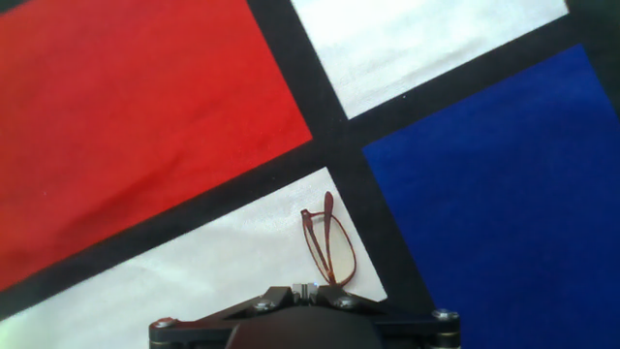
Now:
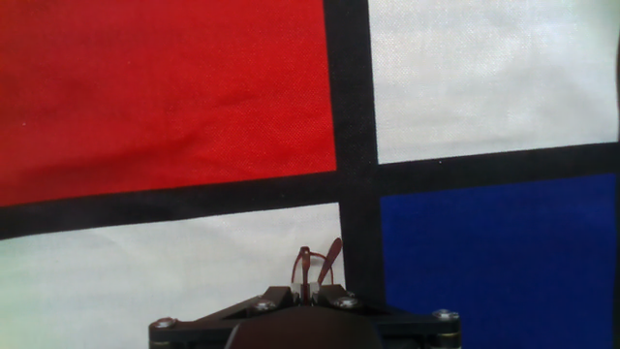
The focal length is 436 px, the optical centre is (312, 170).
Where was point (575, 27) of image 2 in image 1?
out of view
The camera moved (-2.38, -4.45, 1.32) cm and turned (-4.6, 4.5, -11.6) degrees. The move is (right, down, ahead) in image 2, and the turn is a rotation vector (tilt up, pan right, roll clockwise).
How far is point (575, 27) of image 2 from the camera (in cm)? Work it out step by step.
Same point in image 1: out of view, so can't triangulate
Depth ≈ 27.6 cm
